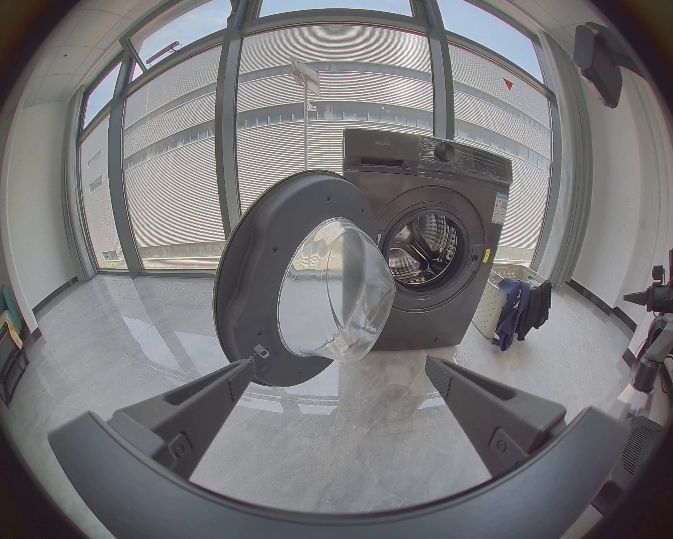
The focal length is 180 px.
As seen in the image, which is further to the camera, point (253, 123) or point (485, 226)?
point (253, 123)

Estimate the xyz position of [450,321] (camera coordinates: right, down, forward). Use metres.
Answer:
(0.488, 0.222, 0.682)

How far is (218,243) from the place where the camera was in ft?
4.446

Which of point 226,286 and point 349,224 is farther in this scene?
point 349,224

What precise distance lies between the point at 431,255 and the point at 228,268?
86.1 centimetres

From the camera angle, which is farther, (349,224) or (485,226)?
(485,226)

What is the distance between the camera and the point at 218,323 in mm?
213

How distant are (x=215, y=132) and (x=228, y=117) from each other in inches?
5.77

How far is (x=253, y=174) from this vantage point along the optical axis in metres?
1.150

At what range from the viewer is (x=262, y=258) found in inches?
8.70

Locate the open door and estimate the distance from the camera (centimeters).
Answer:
(302, 281), 27.9 centimeters

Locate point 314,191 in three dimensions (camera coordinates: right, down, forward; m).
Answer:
(-0.033, -0.117, 0.261)

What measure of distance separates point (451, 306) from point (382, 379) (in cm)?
40.1

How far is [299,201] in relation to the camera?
0.803 ft

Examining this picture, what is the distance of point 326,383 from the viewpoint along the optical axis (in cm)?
63.3

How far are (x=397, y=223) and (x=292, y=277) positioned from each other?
15.71 inches

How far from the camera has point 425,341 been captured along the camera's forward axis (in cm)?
73.3

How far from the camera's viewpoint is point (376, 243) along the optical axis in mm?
513
